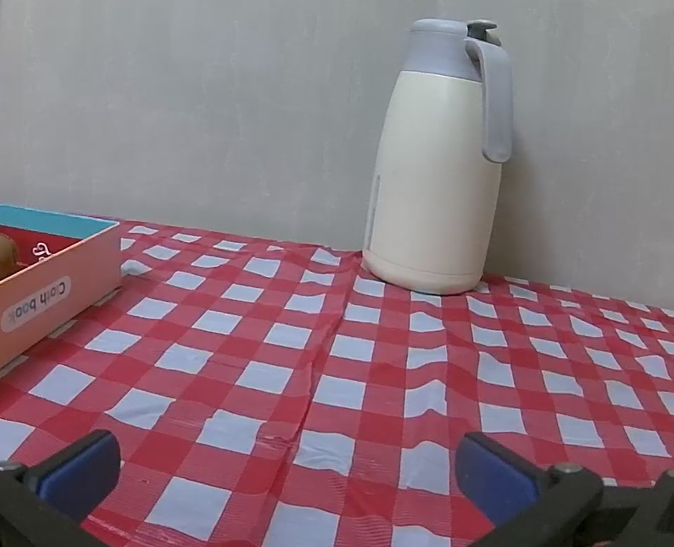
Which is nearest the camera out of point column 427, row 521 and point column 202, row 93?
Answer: point column 427, row 521
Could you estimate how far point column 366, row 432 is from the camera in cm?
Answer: 28.5 cm
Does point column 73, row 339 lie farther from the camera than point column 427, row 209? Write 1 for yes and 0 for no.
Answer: 0
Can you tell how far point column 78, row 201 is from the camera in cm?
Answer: 67.5 cm
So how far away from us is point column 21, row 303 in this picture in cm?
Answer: 28.9 cm
